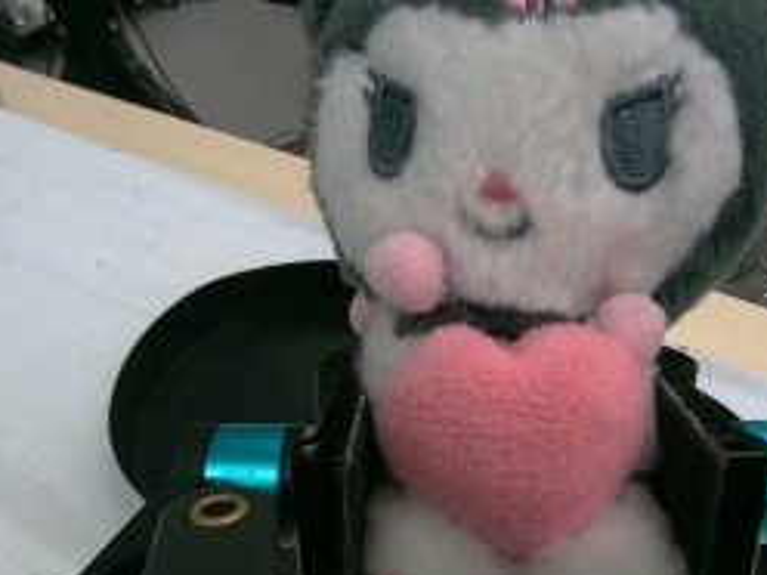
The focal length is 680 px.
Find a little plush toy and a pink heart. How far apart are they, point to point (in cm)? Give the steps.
Little plush toy: at (545, 131), depth ≈ 6.4 cm
Pink heart: at (508, 425), depth ≈ 6.5 cm
Difference across the image ≈ 2.8 cm
Depth difference = 6.5 - 6.4 = 0.1 cm
Distance = √(difference across the image² + depth difference²) = √(2.8² + 0.1²) = 2.8 cm
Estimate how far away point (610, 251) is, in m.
0.068
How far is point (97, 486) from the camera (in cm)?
29.8
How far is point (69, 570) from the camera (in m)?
0.274
